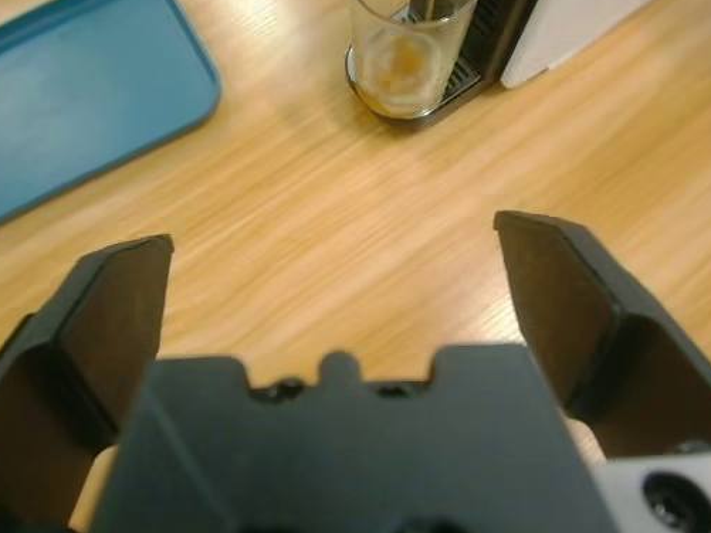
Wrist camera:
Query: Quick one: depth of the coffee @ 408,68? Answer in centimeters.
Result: Roughly 25.6 cm.
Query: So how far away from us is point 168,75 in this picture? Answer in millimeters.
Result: Roughly 329 mm.
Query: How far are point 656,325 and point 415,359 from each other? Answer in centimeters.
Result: Roughly 21.2 cm.
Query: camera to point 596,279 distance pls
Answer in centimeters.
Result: Roughly 8.1 cm.
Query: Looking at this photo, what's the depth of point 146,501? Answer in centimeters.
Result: Roughly 4.3 cm.
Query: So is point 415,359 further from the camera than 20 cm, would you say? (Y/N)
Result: Y.
